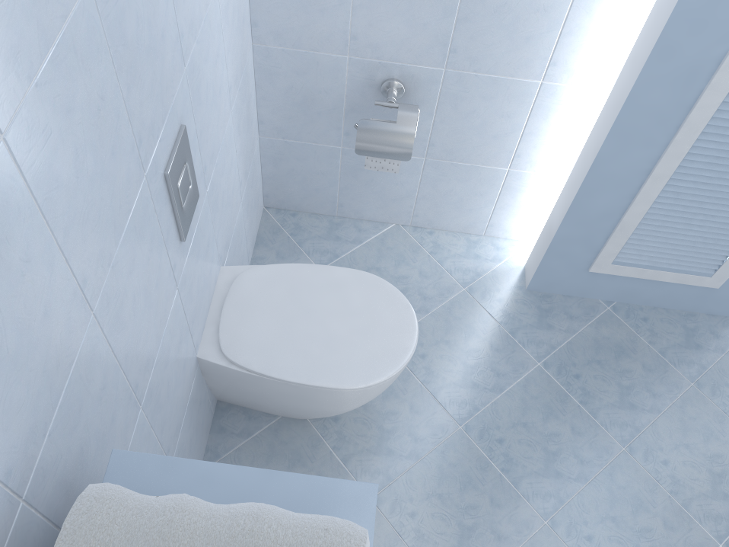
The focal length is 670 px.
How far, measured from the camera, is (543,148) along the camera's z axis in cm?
195

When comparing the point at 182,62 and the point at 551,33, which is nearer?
the point at 182,62

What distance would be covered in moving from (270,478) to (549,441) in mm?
1239

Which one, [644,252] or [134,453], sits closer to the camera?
[134,453]

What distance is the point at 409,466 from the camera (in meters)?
1.85

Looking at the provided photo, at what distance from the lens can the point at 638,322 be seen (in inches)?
85.4

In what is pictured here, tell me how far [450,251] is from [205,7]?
1.23 metres

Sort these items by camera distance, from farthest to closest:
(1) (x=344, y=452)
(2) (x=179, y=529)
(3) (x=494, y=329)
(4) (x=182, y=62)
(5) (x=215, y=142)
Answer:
(3) (x=494, y=329) → (1) (x=344, y=452) → (5) (x=215, y=142) → (4) (x=182, y=62) → (2) (x=179, y=529)

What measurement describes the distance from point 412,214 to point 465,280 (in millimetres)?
284

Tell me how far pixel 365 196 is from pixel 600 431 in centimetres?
101

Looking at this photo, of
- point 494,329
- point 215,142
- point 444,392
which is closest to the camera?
point 215,142

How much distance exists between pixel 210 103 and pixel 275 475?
0.83m

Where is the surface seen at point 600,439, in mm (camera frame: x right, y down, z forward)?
(678, 475, 1940)

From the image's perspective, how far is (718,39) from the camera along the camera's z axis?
1.39 m

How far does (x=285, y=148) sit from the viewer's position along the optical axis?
206 cm

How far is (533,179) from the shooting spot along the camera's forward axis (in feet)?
6.77

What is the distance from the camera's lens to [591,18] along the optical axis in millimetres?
1597

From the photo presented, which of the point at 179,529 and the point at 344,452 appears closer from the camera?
the point at 179,529

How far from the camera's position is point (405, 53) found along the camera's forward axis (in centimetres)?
173

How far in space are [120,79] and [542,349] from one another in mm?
1551

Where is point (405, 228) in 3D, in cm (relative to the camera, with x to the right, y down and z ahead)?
(14, -15, 231)

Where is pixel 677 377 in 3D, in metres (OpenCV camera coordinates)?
(0.96, 0.32, 2.07)

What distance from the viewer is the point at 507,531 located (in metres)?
1.78
